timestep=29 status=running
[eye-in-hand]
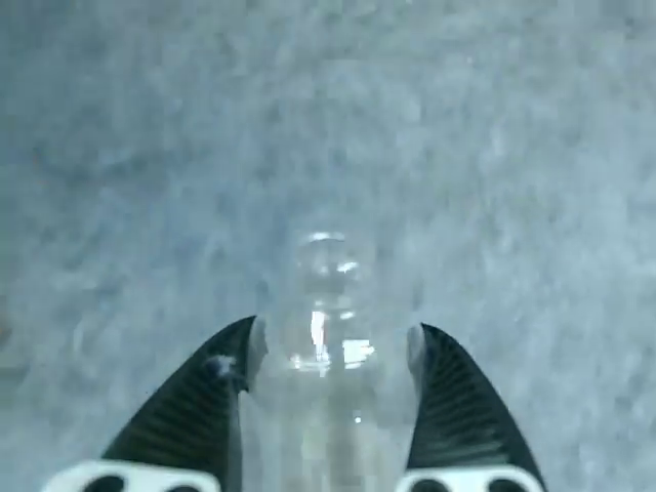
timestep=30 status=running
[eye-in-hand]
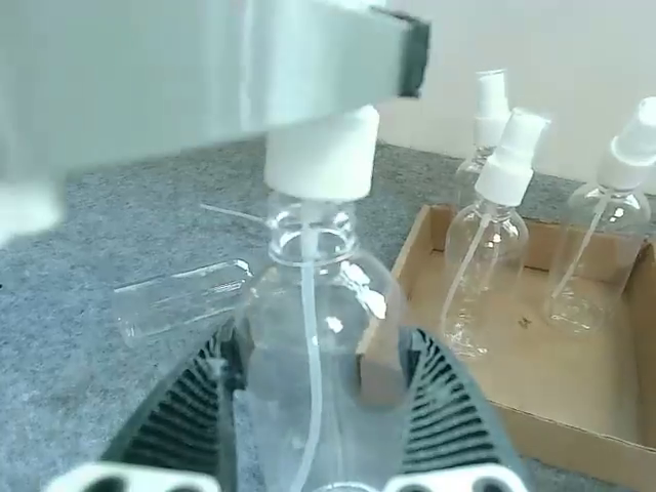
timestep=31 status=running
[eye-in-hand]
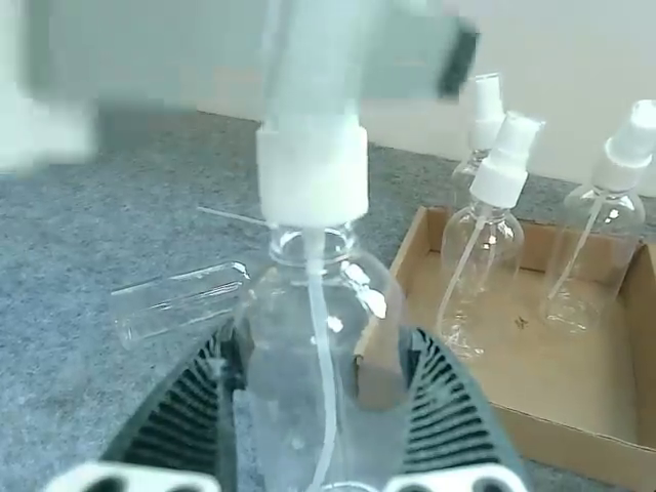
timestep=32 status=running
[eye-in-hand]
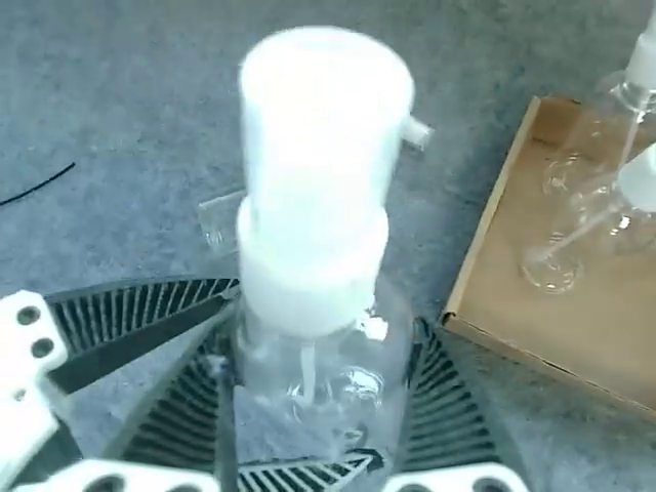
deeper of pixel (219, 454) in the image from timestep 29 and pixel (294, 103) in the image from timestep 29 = Pixel (294, 103) in the image from timestep 29
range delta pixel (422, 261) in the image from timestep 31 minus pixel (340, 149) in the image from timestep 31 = 26.4 cm
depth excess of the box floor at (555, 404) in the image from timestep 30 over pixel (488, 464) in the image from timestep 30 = 17.4 cm
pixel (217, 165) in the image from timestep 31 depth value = 49.4 cm
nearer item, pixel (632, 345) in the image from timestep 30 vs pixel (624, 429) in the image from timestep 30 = Pixel (624, 429) in the image from timestep 30
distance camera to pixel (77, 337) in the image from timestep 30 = 30.9 cm
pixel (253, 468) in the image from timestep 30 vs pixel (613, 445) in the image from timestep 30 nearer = Pixel (613, 445) in the image from timestep 30
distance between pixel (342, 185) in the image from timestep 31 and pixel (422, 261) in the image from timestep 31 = 26.9 cm
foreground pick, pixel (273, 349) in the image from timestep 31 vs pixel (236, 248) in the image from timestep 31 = Pixel (273, 349) in the image from timestep 31
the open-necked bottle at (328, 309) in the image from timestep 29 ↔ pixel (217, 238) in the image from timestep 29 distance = 3.8 cm
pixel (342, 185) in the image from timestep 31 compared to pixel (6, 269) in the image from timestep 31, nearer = Pixel (342, 185) in the image from timestep 31
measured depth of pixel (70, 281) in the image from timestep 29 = 13.7 cm
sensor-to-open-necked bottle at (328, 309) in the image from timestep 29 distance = 13.3 cm
